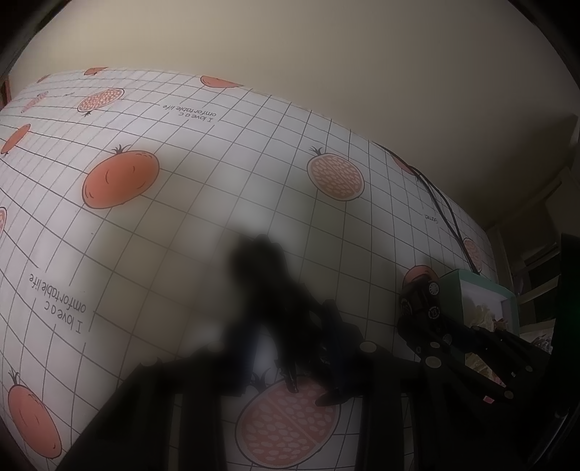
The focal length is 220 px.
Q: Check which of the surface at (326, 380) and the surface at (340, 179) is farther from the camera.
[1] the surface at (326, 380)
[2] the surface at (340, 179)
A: 2
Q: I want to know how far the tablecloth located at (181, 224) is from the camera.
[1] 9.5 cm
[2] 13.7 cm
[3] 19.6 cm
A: 2
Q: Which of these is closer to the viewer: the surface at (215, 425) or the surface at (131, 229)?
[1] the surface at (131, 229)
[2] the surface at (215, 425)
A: 2
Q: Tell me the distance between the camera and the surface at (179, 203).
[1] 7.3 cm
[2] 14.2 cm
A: 2
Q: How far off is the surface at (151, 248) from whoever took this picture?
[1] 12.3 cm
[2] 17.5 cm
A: 1
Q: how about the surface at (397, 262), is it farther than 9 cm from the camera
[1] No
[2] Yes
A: 2
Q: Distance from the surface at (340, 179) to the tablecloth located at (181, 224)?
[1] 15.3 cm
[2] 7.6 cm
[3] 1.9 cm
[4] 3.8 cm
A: 1
